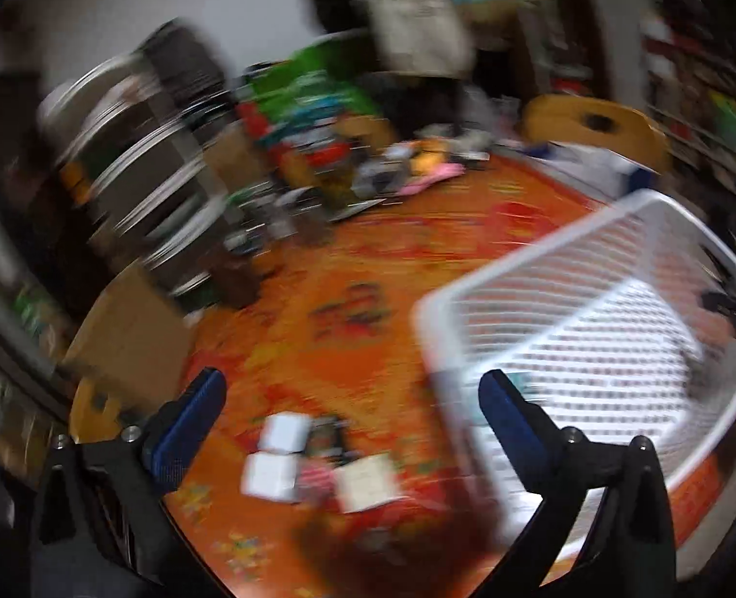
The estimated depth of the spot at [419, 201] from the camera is 560 mm.
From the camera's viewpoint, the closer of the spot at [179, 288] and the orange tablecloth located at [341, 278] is the orange tablecloth located at [341, 278].
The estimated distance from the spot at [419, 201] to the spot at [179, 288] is 555 mm.
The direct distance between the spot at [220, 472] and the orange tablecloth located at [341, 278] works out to 353 mm.
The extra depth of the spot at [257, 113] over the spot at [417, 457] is 663 mm.
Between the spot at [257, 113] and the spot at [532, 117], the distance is 956 mm.
